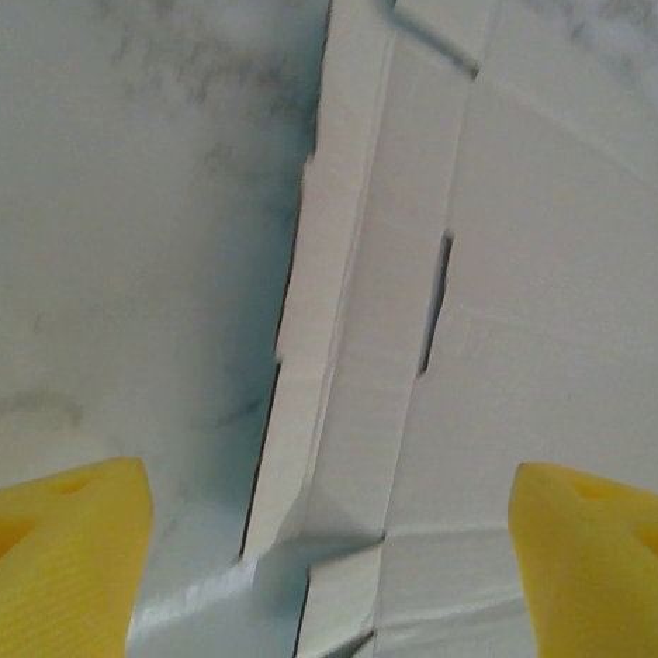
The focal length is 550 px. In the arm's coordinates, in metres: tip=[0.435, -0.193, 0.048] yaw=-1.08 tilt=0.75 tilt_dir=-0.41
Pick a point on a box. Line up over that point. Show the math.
Box: at (526, 284)
Going straight down, the gripper lands at: (239, 440)
Offset right in the image ≈ 0.101 m
Offset up in the image ≈ 0.034 m
Image right, in the arm's axes = (cos(yaw), sin(yaw)) = (cos(-1.08), sin(-1.08)) = (0.471, -0.882)
Image up, in the arm's axes = (-sin(yaw), cos(yaw)) = (0.882, 0.471)
Move = offset right × image right + offset up × image up = 0.101 × (0.471, -0.882) + 0.034 × (0.882, 0.471) = (0.078, -0.073) m
Target = tip + move = (0.435, -0.193) + (0.078, -0.073) = (0.513, -0.266) m
Length of the move = √(0.078² + (-0.073)²) = 0.107 m
Lined up already (within 0.02 m)? 0.107 ≥ 0.02, so no
